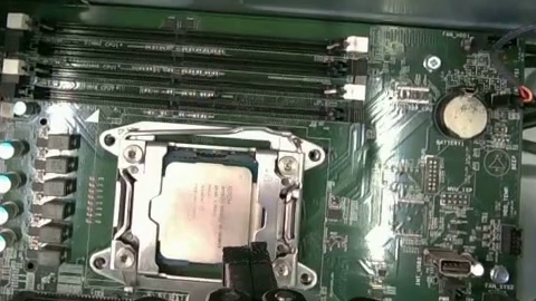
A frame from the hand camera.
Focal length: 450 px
Operator: how wide would u say the round coin battery is
A: 0.067 metres
B: 0.040 metres
C: 0.024 metres
Robot: C
Operator: Estimate the distance between the camera and the cpu cover.
A: 0.198 metres
B: 0.111 metres
C: 0.353 metres
Robot: A
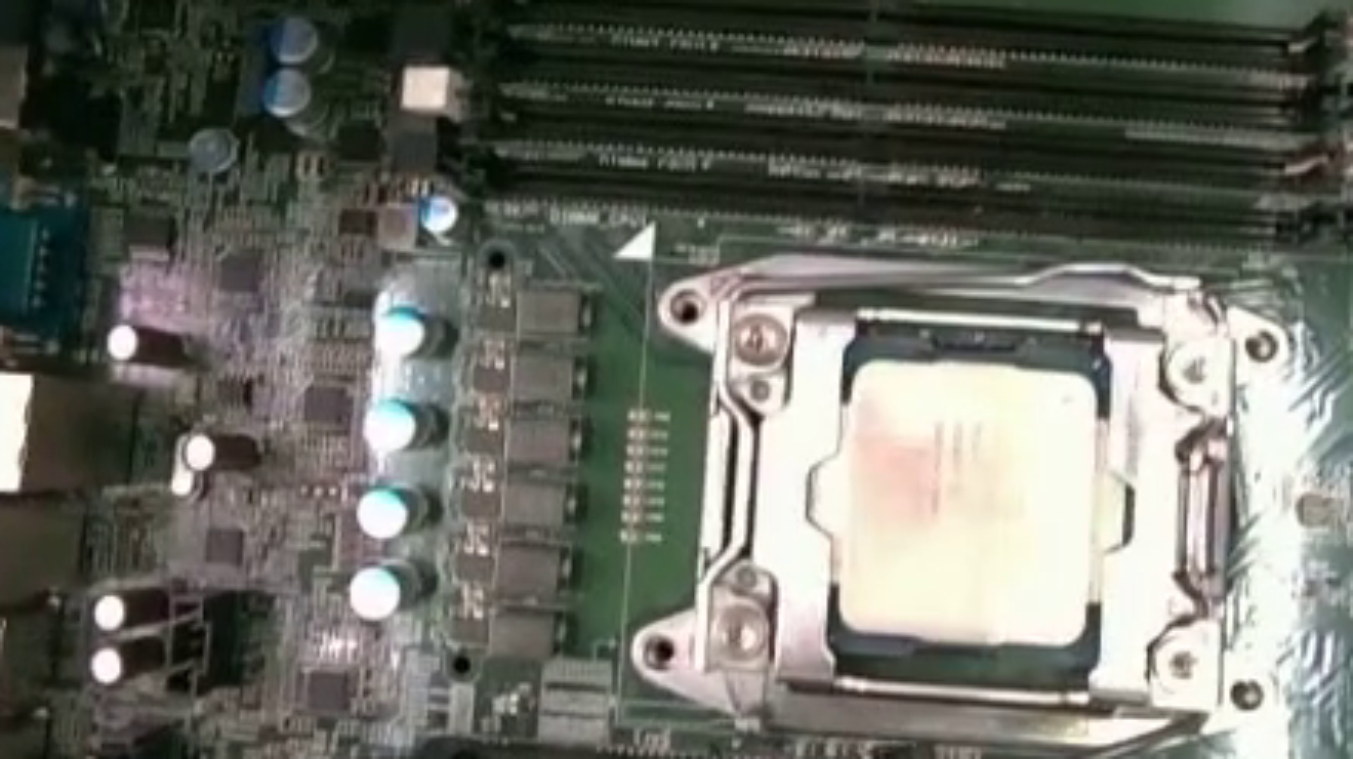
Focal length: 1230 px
Operator: how wide would u say the silver cpu cover is
A: 0.083 metres
B: 0.042 metres
C: 0.168 metres
Robot: A
Operator: Estimate the distance between the camera and the silver cpu cover.
A: 0.100 metres
B: 0.370 metres
C: 0.192 metres
D: 0.052 metres
Robot: C
